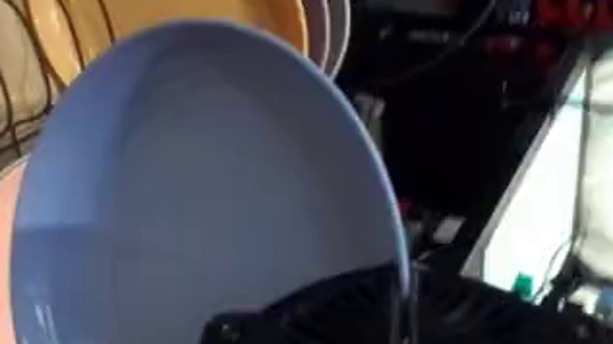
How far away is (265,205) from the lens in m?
0.220

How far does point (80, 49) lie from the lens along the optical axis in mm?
482

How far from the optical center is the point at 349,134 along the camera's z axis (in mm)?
201

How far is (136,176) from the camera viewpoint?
0.231 m

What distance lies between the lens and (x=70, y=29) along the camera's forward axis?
0.477 m

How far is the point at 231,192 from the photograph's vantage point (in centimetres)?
22.3

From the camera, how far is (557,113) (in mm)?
2025
